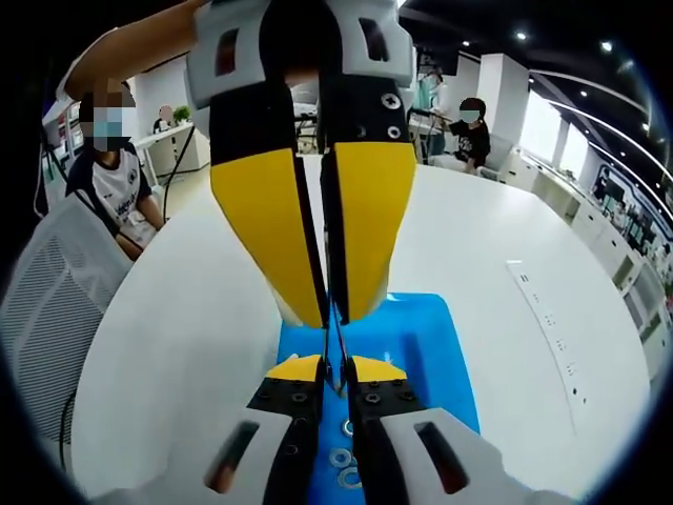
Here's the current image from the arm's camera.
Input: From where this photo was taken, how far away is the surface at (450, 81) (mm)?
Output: 2630 millimetres.
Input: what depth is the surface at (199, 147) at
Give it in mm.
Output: 2460 millimetres.
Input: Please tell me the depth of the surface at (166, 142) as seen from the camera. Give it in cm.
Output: 233.5 centimetres.
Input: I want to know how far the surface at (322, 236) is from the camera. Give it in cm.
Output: 29.8 centimetres.
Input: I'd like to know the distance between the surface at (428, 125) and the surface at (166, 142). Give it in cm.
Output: 361.7 centimetres.
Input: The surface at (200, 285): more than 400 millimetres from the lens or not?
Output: No.
